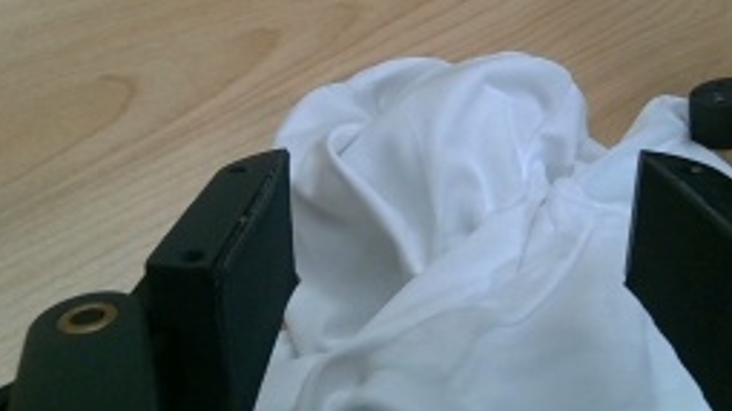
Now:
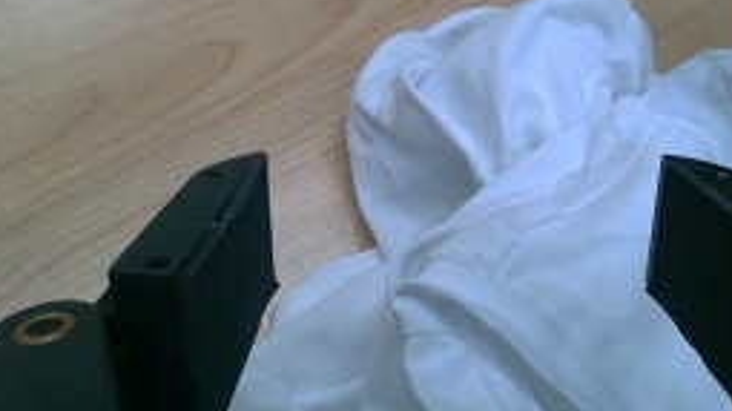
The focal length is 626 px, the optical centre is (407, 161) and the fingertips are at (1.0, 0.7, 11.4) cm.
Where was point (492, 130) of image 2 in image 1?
[423, 211]
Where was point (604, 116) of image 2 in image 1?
[540, 198]
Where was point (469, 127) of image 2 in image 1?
[397, 205]
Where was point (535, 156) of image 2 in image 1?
[469, 243]
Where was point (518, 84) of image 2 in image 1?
[453, 161]
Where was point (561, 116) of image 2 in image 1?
[496, 198]
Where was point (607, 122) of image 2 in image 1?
[544, 206]
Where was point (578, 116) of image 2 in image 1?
[514, 198]
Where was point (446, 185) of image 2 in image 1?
[371, 265]
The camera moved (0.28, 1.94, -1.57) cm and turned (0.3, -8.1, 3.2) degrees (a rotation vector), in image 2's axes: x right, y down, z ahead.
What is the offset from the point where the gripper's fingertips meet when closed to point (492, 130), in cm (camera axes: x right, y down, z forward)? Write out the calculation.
Same point in image 1: (423, 211)
Lens distortion: small
With the camera's turn undone = (423, 211) rotated by (-0.3, 8.1, -3.2) degrees = (515, 212)
Disparity in y = 212 - 130 = 82 px
Pixels from centre = 212 - 161 = 51 px
Depth = (focal length × move down - pixels from centre × move ahead) / disparity = (626 × 1.94 - 51 × (-1.57)) / 82 = (1214.44 - (-80.07)) / 82 = 1294.51 / 82 = 15.8 cm
Right of the camera = (x - centre x) × depth / focal length = (492 - 407) × 15.8 / 626 = 2.1 cm
Down from the camera = (y - centre y) × depth / focal length = (130 - 161) × 15.8 / 626 = -0.8 cm
From the fingertips = (right, down, depth) - fingertips = (2.1, -0.8, 15.8) - (1.0, 0.7, 11.4) = (1.1, -1.5, 4.4) cm
Between the fingers? no
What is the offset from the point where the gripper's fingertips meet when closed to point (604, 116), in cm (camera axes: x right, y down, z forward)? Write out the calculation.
Same point in image 1: (540, 198)
Lens distortion: small
With the camera's turn undone = (540, 198) rotated by (-0.3, 8.1, -3.2) degrees = (638, 193)
Disparity in y = 193 - 116 = 77 px
Pixels from centre = 193 - 161 = 32 px
Depth = (focal length × move down - pixels from centre × move ahead) / disparity = (626 × 1.94 - 32 × (-1.57)) / 77 = (1214.44 - (-50.24)) / 77 = 1264.68 / 77 = 16.4 cm
Right of the camera = (x - centre x) × depth / focal length = (604 - 407) × 16.4 / 626 = 5.2 cm
Down from the camera = (y - centre y) × depth / focal length = (116 - 161) × 16.4 / 626 = -1.2 cm
From the fingertips = (right, down, depth) - fingertips = (5.2, -1.2, 16.4) - (1.0, 0.7, 11.4) = (4.2, -1.9, 5.0) cm
Between the fingers? no
